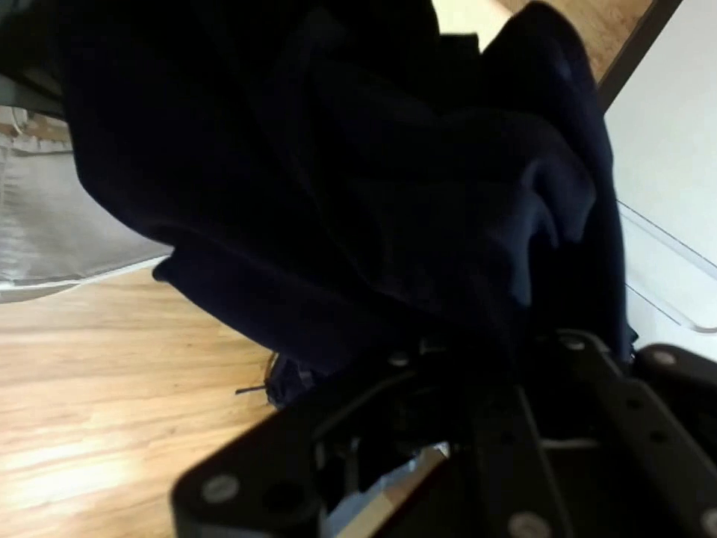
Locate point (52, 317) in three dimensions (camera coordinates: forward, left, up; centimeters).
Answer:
(127.1, 67.6, -10.9)

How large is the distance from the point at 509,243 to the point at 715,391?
0.164ft

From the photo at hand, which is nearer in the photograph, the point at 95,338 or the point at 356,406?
the point at 356,406

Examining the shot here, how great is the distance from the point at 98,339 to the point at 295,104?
4.668 feet

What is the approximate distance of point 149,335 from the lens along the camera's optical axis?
4.949 ft

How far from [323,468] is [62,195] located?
0.633 m

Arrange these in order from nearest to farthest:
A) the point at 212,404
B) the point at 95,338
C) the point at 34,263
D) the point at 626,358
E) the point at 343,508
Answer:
1. the point at 343,508
2. the point at 626,358
3. the point at 34,263
4. the point at 95,338
5. the point at 212,404

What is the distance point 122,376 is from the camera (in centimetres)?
152.1

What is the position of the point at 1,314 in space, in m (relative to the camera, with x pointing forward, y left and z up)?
(1.182, 0.729, -0.093)

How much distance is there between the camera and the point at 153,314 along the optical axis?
1.477 meters

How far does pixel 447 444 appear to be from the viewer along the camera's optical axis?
0.419 feet

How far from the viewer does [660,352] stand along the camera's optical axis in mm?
118

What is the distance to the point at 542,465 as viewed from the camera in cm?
7.8

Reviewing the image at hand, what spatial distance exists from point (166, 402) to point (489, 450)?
1.771m

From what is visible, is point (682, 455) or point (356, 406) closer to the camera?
point (682, 455)

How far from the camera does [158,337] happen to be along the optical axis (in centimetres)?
153.9

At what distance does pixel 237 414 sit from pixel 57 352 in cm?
80.6

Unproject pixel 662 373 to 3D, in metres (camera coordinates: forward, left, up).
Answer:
(0.112, -0.065, -0.022)

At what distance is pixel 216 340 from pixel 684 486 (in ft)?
5.619

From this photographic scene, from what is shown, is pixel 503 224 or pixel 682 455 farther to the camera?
pixel 503 224

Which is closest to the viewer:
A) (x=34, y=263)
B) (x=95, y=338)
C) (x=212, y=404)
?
(x=34, y=263)

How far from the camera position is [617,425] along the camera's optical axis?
8.9cm

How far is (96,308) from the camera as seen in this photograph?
52.73 inches
